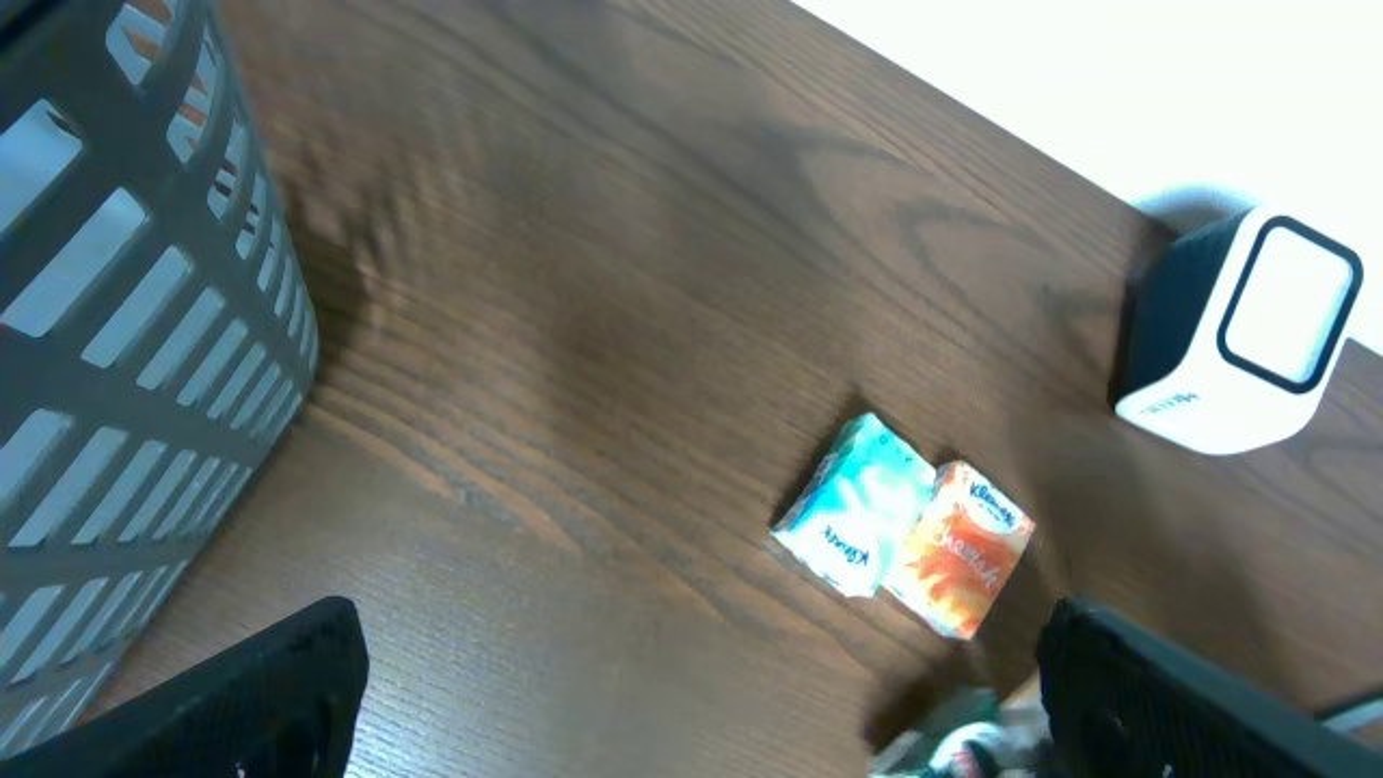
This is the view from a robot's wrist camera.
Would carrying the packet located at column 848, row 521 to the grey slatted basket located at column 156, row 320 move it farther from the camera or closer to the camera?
Closer.
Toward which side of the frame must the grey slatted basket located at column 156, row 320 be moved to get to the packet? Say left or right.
Right.
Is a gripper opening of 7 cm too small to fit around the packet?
Nope.
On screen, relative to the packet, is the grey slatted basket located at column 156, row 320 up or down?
Up.
